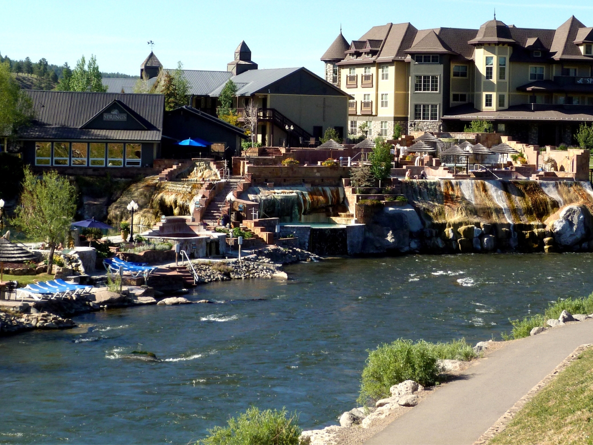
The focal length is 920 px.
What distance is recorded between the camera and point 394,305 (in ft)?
120

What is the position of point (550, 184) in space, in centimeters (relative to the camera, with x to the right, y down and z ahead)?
(1612, -238, 5808)

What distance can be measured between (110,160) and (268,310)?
27969mm

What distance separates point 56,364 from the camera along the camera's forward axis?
2629cm

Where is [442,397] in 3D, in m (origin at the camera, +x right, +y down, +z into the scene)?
(3.13, 3.74, 19.71)

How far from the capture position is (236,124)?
73.6m

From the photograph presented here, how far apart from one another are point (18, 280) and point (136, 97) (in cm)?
2991

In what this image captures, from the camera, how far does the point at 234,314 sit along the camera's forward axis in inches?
1331

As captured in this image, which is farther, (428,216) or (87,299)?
(428,216)

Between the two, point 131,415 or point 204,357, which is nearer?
point 131,415

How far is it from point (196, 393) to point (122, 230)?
977 inches

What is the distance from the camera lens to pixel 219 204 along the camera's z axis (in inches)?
1999

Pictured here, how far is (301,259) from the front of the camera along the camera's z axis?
48735 mm

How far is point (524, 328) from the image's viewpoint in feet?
90.6

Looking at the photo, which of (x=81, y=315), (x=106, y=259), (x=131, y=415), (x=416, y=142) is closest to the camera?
(x=131, y=415)

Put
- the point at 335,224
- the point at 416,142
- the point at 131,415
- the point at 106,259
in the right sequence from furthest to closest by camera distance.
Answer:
the point at 416,142, the point at 335,224, the point at 106,259, the point at 131,415

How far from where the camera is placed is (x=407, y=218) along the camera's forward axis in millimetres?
53947

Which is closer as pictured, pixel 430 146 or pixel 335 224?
pixel 335 224

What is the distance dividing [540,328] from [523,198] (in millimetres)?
30650

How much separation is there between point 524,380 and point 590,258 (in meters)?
33.1

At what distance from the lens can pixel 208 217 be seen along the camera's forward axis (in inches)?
1957

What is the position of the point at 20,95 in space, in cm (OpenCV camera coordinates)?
(-1814, -832, 6132)

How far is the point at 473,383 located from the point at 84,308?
697 inches
